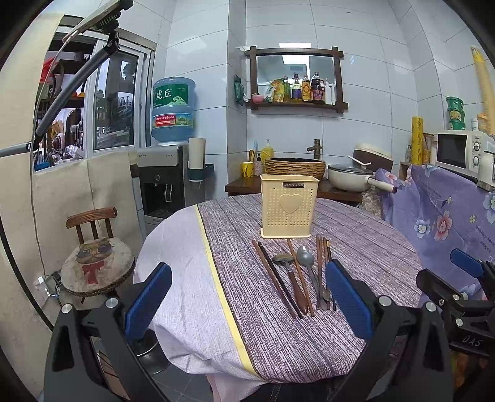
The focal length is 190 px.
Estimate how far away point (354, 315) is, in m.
0.07
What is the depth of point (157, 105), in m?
0.86
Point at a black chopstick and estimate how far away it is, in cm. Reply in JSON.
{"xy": [267, 257], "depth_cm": 39.7}
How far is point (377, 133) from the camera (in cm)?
113.9
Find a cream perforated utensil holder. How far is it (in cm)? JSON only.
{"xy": [287, 196], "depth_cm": 44.9}
